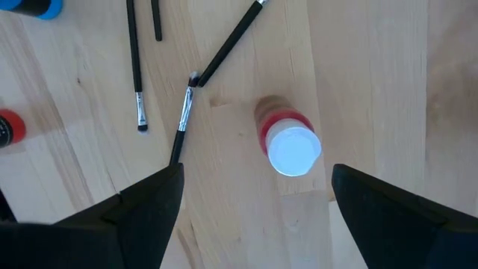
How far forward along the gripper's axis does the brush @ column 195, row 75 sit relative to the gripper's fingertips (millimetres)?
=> 117 millimetres.
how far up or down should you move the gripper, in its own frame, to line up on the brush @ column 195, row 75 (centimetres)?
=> 2.9 centimetres up.
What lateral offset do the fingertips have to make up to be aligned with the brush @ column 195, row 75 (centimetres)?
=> 4.8 centimetres to the left.
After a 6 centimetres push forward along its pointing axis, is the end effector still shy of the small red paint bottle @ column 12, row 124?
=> Yes.
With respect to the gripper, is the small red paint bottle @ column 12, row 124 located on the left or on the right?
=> Left.
